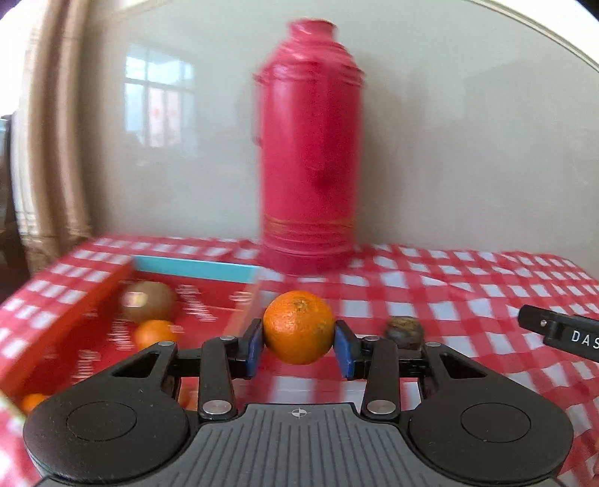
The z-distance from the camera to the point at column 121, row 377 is six centimetres.
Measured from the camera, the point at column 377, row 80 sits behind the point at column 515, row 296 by eight centimetres.
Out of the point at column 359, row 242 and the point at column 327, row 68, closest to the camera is the point at column 327, row 68.
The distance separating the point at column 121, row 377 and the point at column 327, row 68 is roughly thirty-one centimetres.
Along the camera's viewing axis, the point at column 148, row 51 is forty-one centimetres out.
